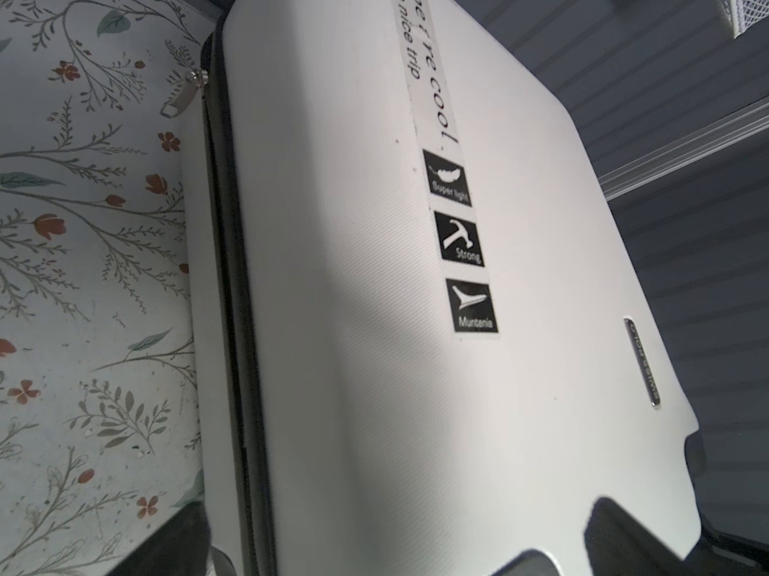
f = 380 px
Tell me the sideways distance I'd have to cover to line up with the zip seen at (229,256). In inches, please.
3.3 inches left.

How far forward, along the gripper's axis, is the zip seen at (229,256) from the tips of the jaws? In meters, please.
0.126 meters.

